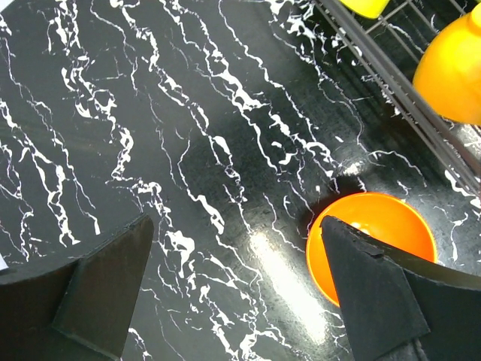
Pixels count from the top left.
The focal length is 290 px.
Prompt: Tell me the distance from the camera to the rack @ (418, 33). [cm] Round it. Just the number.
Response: 31

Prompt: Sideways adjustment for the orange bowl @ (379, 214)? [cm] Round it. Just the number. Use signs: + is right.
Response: 14

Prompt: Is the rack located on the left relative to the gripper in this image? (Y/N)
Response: N.

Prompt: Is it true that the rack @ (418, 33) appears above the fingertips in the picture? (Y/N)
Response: Y.

